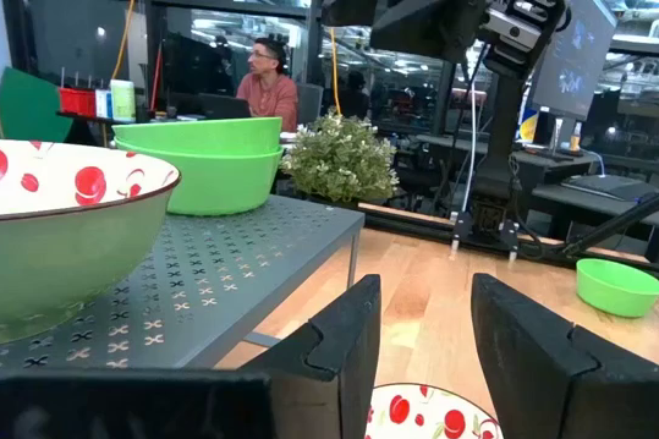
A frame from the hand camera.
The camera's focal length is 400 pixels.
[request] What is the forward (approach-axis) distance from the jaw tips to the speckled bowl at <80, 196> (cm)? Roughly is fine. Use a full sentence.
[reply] Ignoring sideways offset, the speckled bowl at <80, 196> is ahead of the fingertips along the gripper's axis by 12 cm.
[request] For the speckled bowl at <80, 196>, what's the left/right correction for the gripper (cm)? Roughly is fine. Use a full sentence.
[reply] The side-to-side move that centers the gripper on the speckled bowl at <80, 196> is 19 cm to the left.
